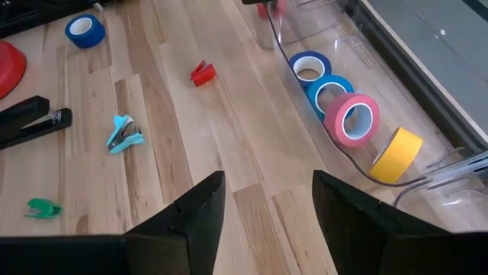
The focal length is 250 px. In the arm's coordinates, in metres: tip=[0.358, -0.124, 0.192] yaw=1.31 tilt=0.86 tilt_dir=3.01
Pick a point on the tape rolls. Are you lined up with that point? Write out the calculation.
Tape rolls: pixel (343, 108)
Where the gripper would land if it went straight down: (282, 236)
Error right in the image ≈ 0.077 m
Error up in the image ≈ 0.126 m
Image right, in the arm's axes = (cos(yaw), sin(yaw)) = (cos(1.31), sin(1.31)) = (0.258, 0.966)
Image up, in the arm's axes = (-sin(yaw), cos(yaw)) = (-0.966, 0.258)
Move = error right × image right + error up × image up = 0.077 × (0.258, 0.966) + 0.126 × (-0.966, 0.258) = (-0.102, 0.107) m
Goal = tip + move = (0.358, -0.124) + (-0.102, 0.107) = (0.256, -0.017) m
Length of the move = √((-0.102)² + 0.107²) = 0.148 m
Lined up (within 0.02 m)? 0.148 ≥ 0.02, so no
